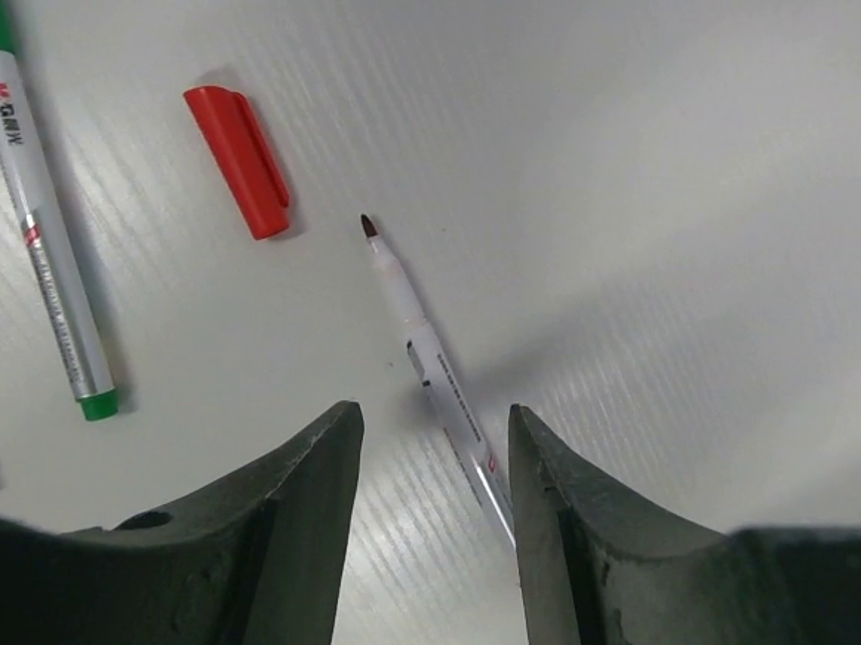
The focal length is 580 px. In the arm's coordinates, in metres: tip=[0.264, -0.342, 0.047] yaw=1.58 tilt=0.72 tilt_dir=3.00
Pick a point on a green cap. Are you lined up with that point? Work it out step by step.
Green cap: pixel (101, 405)
Spot straight below the gripper: (450, 393)
Error right in the picture ≈ -0.101 m
Error up in the picture ≈ -0.001 m
Picture right, in the arm's axes = (cos(yaw), sin(yaw)) = (cos(1.58), sin(1.58)) = (-0.009, 1.000)
Picture up, in the arm's axes = (-sin(yaw), cos(yaw)) = (-1.000, -0.009)
Move = error right × picture right + error up × picture up = -0.101 × (-0.009, 1.000) + (-0.001) × (-1.000, -0.009) = (0.002, -0.101) m
Target = tip + move = (0.264, -0.342) + (0.002, -0.101) = (0.266, -0.443) m
Length of the move = √(0.002² + (-0.101)²) = 0.101 m
Lined up (within 0.02 m)? 0.101 ≥ 0.02, so no
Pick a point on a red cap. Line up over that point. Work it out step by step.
Red cap: pixel (224, 113)
Spot straight below the gripper: (450, 393)
Error right in the picture ≈ -0.060 m
Error up in the picture ≈ 0.080 m
Picture right, in the arm's axes = (cos(yaw), sin(yaw)) = (cos(1.58), sin(1.58)) = (-0.009, 1.000)
Picture up, in the arm's axes = (-sin(yaw), cos(yaw)) = (-1.000, -0.009)
Move = error right × picture right + error up × picture up = -0.060 × (-0.009, 1.000) + 0.080 × (-1.000, -0.009) = (-0.079, -0.061) m
Target = tip + move = (0.264, -0.342) + (-0.079, -0.061) = (0.185, -0.403) m
Length of the move = √((-0.079)² + (-0.061)²) = 0.100 m
Lined up before moving (within 0.02 m)? 0.100 ≥ 0.02, so no
